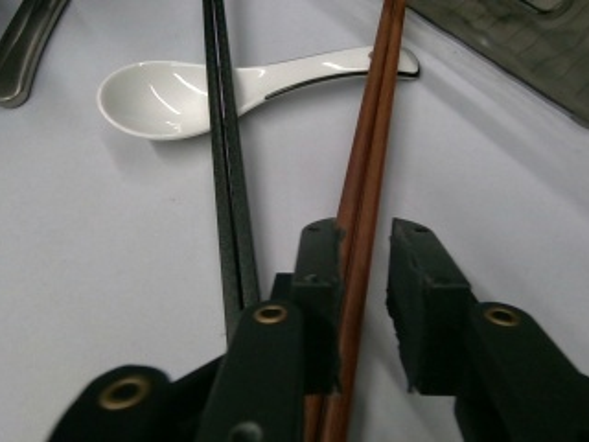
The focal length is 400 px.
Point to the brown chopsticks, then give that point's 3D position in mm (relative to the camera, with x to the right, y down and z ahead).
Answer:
(374, 146), at (30, -28, 148)

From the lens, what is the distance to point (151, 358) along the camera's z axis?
0.136 meters

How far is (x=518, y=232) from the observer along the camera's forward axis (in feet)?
0.430

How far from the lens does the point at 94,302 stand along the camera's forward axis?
0.150 metres

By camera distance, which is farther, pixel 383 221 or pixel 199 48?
pixel 199 48

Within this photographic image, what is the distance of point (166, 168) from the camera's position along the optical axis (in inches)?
6.87

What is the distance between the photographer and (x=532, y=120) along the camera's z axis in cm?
15.1

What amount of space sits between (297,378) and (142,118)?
0.148m

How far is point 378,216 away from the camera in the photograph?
14.1cm

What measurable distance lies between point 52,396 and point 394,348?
113 mm

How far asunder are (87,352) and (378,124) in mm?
132

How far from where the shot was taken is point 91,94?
207 millimetres

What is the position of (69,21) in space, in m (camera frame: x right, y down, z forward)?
(-0.131, -0.117, 0.242)

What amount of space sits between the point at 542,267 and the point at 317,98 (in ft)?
0.368

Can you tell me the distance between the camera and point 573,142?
0.143 m

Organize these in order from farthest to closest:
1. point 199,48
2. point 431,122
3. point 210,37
point 199,48 → point 210,37 → point 431,122

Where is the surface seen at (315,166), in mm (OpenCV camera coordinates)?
(9, -22, 160)

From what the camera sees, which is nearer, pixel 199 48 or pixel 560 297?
pixel 560 297
